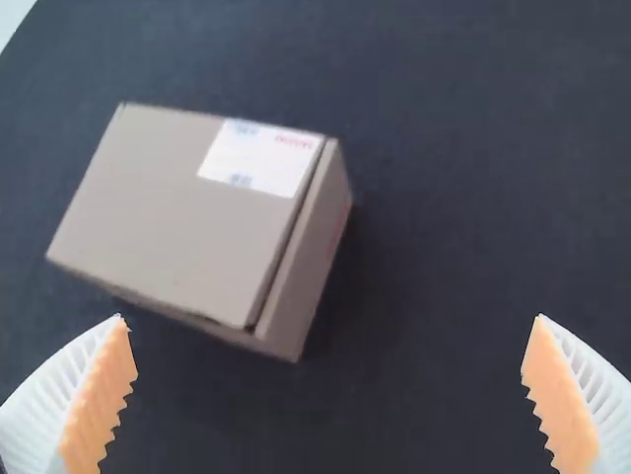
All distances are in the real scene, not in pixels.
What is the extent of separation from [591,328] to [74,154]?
1.604ft

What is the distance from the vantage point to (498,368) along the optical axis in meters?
0.35

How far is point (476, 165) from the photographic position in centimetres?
40.3

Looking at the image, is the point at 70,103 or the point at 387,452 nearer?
the point at 387,452

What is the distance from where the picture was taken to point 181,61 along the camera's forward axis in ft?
1.64

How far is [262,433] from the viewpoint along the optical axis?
0.36m

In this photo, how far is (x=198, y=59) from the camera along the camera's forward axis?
0.49 metres

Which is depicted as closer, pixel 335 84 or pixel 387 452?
pixel 387 452

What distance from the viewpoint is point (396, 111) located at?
0.43 metres

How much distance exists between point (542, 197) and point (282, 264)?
0.691ft

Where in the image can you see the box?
(201,232)

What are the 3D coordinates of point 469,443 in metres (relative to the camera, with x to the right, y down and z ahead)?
(0.099, 0.132, 0.334)

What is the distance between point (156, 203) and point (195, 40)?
25.6 centimetres

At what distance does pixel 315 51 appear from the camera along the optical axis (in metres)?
0.47

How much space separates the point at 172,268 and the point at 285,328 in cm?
7.8

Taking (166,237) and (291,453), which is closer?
(166,237)

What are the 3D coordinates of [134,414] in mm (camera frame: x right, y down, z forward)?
(-147, 129, 383)

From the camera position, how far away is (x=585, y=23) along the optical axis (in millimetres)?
434
